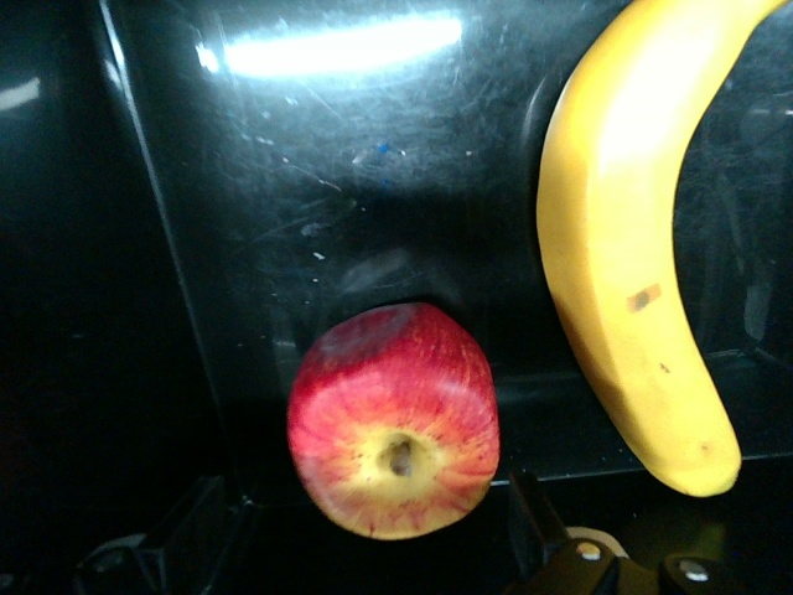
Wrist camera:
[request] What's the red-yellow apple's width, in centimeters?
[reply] Probably around 6.4 centimetres.
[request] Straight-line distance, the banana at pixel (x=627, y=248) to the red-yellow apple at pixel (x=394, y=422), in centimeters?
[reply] Approximately 8.8 centimetres.
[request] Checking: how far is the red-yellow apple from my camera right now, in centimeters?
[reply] Around 13.4 centimetres.
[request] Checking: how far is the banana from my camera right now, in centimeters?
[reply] 14.7 centimetres from the camera.
